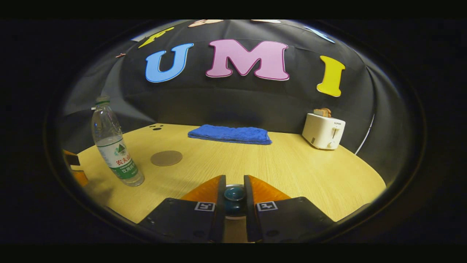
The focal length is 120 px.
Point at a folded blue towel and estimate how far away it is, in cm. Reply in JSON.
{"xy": [230, 134], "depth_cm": 51.6}
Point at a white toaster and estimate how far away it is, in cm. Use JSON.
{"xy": [323, 130], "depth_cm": 37.3}
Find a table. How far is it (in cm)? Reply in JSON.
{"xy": [310, 172], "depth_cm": 25.6}
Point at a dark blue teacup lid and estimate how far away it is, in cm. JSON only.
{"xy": [234, 198], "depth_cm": 9.5}
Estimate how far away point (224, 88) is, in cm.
52.9
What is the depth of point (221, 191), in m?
0.097
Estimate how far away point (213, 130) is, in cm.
55.4
